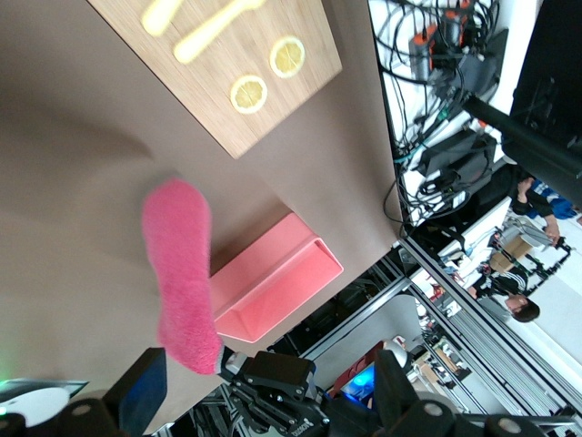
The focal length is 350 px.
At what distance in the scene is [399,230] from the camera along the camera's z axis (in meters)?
1.292

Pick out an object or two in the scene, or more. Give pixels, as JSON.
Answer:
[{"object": "cloth", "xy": [182, 273]}, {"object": "bin", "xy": [273, 282]}]

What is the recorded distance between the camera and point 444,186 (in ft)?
3.745

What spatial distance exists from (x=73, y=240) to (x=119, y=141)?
7.63 inches

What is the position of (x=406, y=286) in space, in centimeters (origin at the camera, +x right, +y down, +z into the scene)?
(62.3, 35.4, 195.3)

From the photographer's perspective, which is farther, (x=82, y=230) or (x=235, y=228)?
(x=235, y=228)

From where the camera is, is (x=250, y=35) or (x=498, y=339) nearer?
(x=250, y=35)

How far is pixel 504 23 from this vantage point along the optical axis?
2.517ft

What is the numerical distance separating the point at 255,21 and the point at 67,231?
42.2cm

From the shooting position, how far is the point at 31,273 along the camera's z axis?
0.562 m

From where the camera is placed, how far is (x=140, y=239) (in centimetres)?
64.3

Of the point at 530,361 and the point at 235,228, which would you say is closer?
the point at 235,228

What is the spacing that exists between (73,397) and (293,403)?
2.333ft

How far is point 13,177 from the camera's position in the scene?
0.448 m

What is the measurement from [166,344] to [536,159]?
3.081 feet

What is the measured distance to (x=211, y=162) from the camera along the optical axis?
0.610 meters

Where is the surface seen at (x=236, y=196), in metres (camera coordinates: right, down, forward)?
(-0.114, -0.052, 0.705)

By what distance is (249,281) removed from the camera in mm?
818
